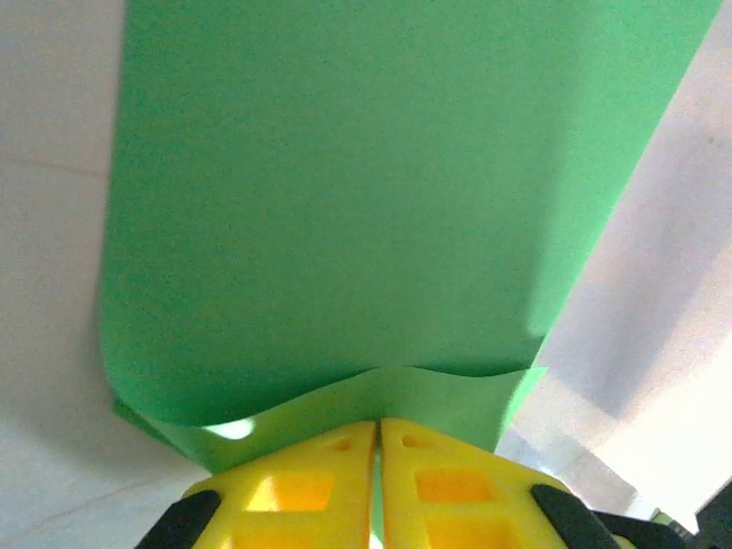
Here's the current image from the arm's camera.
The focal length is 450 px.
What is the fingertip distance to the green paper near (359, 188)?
Something like 5.5 cm.
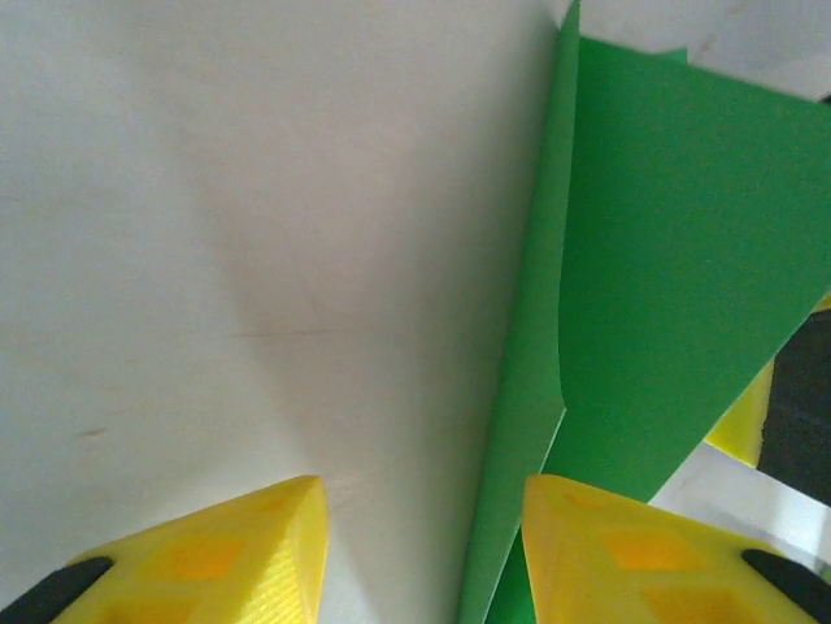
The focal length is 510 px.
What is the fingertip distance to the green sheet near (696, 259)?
Something like 8.2 cm.
